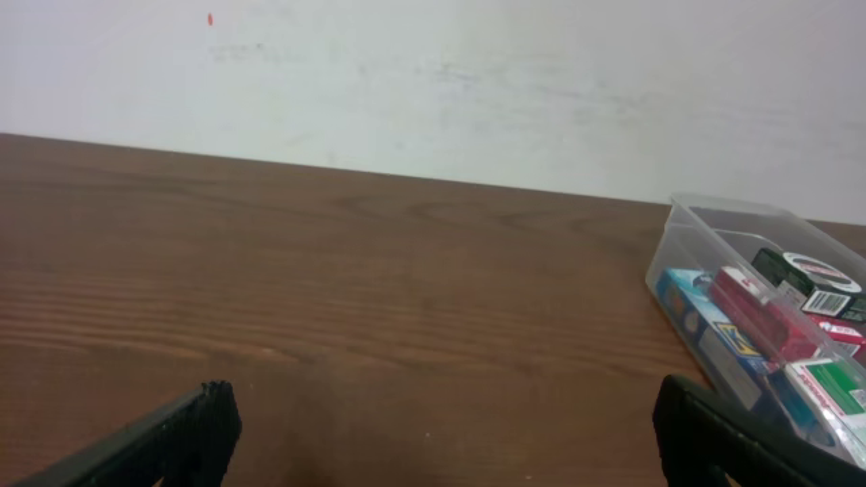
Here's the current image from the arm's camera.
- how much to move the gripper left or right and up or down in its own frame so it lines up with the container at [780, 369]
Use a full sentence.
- You'd move 23.1 cm to the right and 13.2 cm down.
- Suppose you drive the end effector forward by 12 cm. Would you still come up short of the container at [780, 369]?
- yes
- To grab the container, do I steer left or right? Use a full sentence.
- The container lies to the gripper's right.
